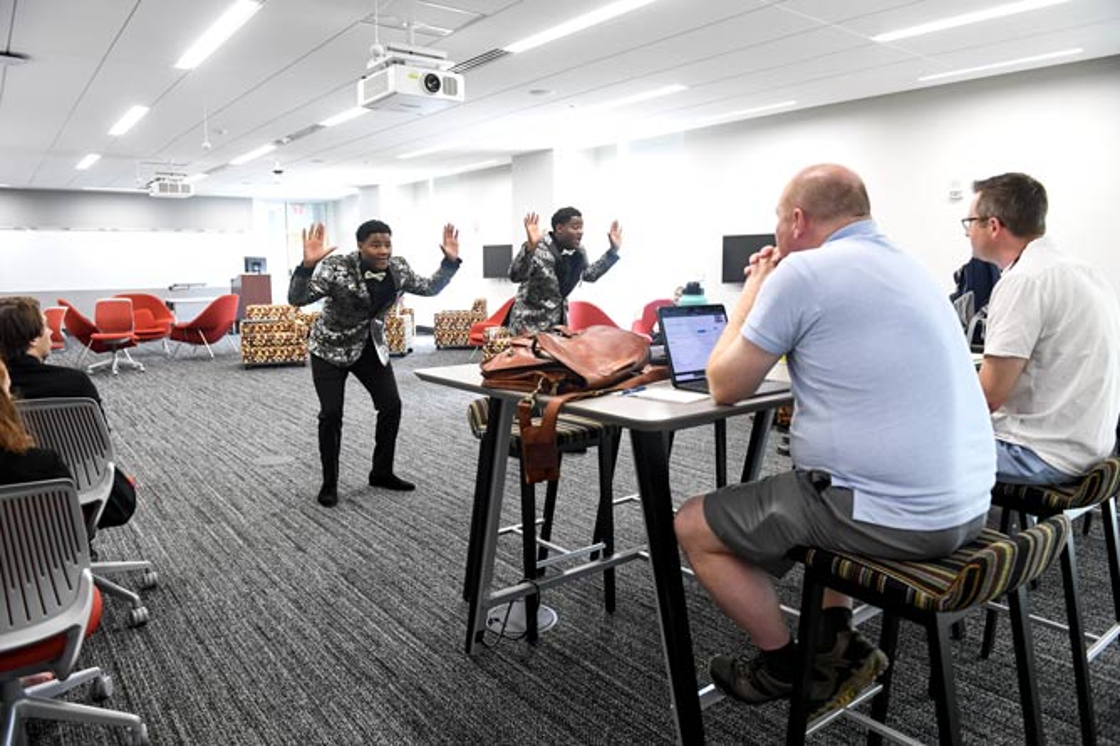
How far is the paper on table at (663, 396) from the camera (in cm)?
194.6
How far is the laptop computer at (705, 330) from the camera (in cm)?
217.0
